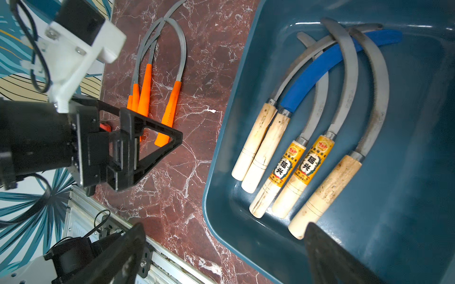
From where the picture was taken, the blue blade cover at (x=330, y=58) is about 0.228 meters away.
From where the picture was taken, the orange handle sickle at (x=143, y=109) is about 0.390 meters away.
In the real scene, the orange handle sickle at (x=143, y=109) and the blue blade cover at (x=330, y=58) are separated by 0.386 meters, point to point.
